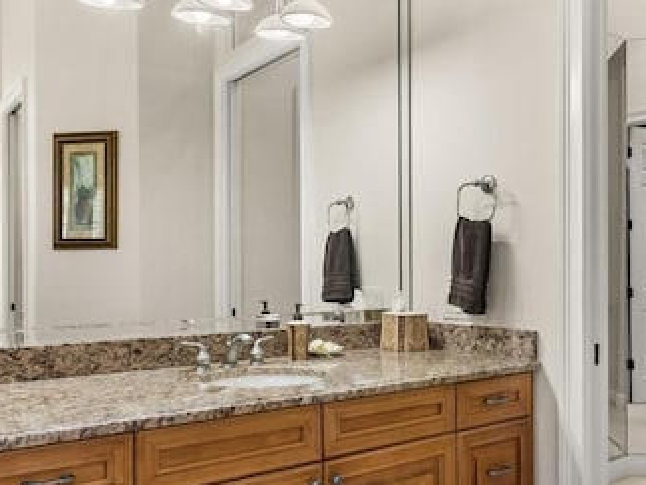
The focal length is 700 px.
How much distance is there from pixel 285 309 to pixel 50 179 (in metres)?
0.96

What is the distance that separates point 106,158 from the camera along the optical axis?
2.15m

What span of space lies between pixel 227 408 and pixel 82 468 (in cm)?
35

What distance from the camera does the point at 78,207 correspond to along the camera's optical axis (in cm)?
210

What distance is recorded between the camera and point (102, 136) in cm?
215

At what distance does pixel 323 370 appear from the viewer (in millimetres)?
2166

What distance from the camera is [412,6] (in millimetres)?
2855

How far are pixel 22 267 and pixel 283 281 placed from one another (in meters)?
0.94

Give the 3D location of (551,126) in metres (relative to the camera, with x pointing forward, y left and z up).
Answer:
(2.31, -0.73, 0.37)

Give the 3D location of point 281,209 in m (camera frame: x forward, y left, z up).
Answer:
(2.61, 0.16, 0.12)

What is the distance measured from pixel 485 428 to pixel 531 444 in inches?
10.3

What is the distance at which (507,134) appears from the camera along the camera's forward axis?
245 centimetres

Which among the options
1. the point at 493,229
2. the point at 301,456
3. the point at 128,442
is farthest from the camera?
the point at 493,229

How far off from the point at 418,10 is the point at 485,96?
1.74 ft

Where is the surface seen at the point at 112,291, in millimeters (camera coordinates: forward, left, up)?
(2122, 656, -152)

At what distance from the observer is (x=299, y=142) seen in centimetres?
268

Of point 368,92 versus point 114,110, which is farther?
point 368,92

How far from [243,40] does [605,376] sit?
65.2 inches

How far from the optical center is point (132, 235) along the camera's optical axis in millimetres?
2197

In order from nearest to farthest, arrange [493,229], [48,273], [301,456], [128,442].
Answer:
[128,442], [301,456], [48,273], [493,229]

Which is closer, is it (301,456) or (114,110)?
(301,456)

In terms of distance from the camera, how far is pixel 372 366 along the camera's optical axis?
2223mm
